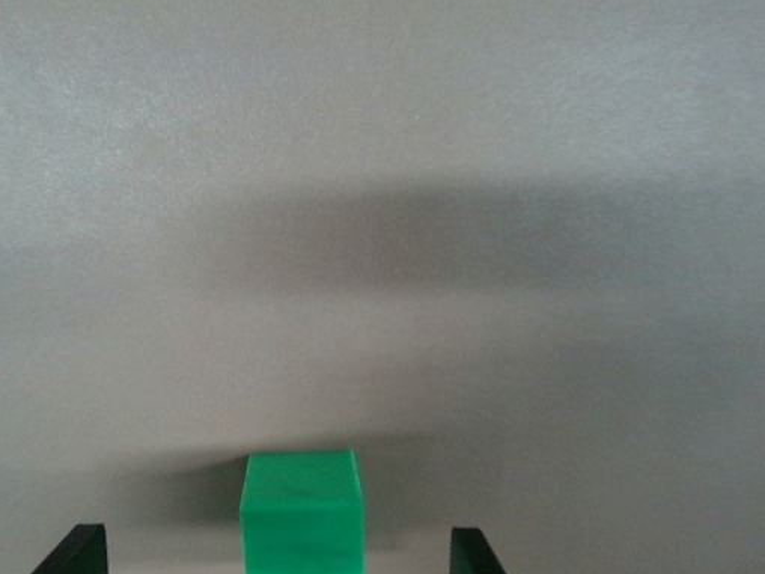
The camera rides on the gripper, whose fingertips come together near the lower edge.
1. Say how far the tool tip is from the green cube. I need it in millimeters. Return JSON.
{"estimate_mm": 19}
